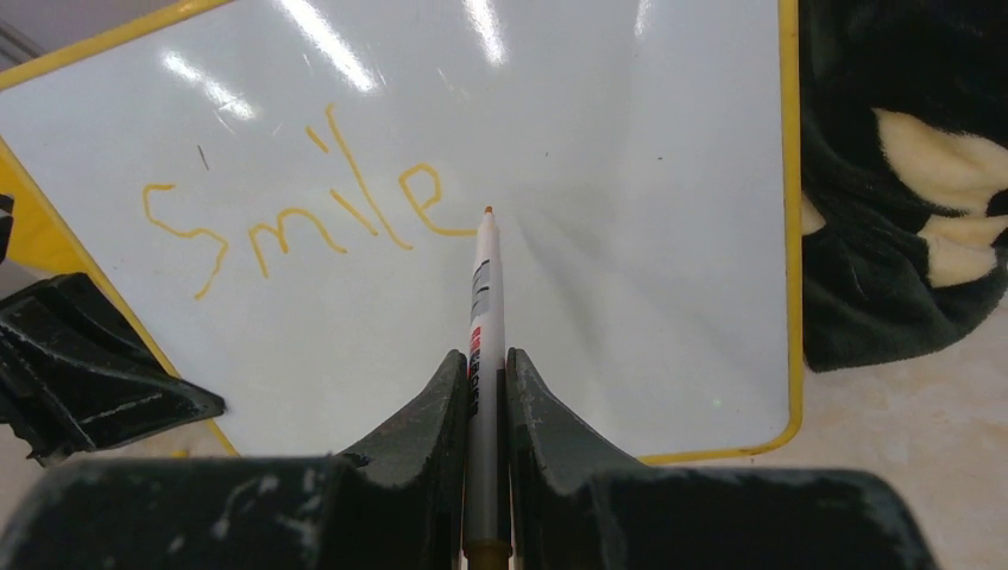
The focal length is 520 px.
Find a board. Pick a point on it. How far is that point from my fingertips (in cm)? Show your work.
Where the fingertips would meet: at (490, 359), depth ≈ 14.9 cm
Board: at (275, 147), depth ≈ 22.5 cm
Ahead = object depth − fingertip depth = 22.5 − 14.9 = 7.6 cm
Right of the fingertips ≈ -9.7 cm
Down from the fingertips ≈ -8.3 cm
Distance = √(ahead² + right² + down²) = √(7.6² + (-9.7)² + (-8.3)²) = 14.9 cm
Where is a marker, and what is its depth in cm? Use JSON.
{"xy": [487, 279], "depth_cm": 16.4}
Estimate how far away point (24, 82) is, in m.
0.226
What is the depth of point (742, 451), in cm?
27.4
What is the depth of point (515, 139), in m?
0.207
